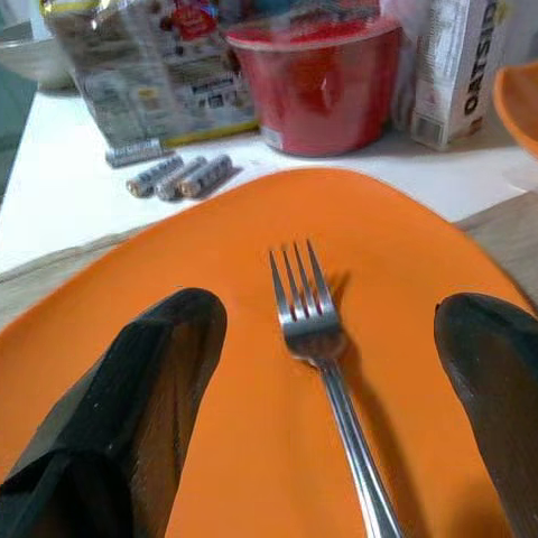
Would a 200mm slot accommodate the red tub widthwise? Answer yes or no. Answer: Yes
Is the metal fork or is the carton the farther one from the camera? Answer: The carton
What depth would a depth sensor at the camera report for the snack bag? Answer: 331mm
